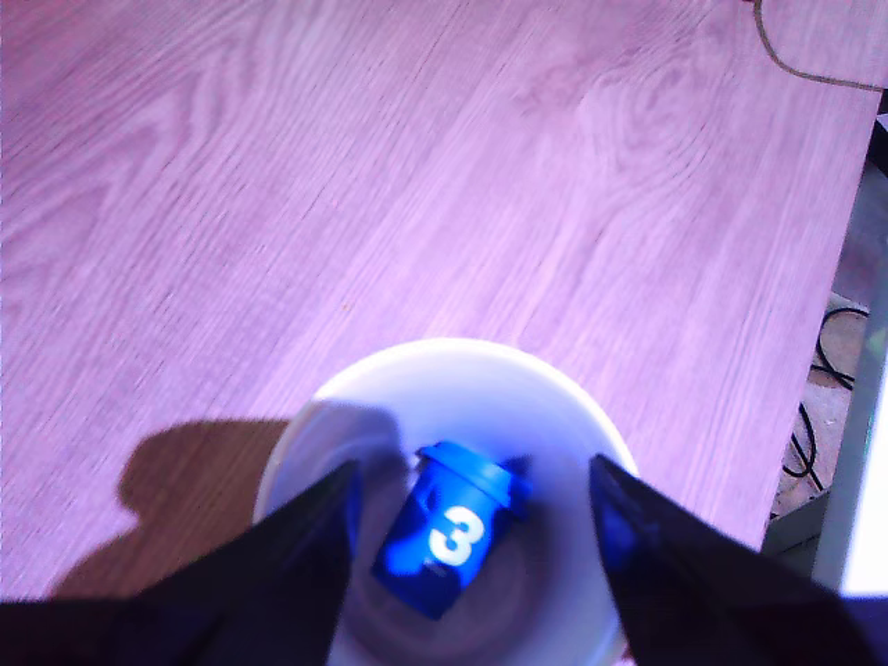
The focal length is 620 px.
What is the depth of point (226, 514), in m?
0.202
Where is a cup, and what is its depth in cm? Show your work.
Position in the image: (464, 502)
Edges: (404, 601), (486, 458)
Size in pixels = sqrt((486 - 404)^2 + (601 - 458)^2) = 165 px
Actual size: about 4.4 cm
Distance = focal length * actual size / size in pixels = 620 * 4.4 / 165 = 16.5 cm
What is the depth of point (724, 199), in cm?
27.3
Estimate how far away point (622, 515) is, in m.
0.105
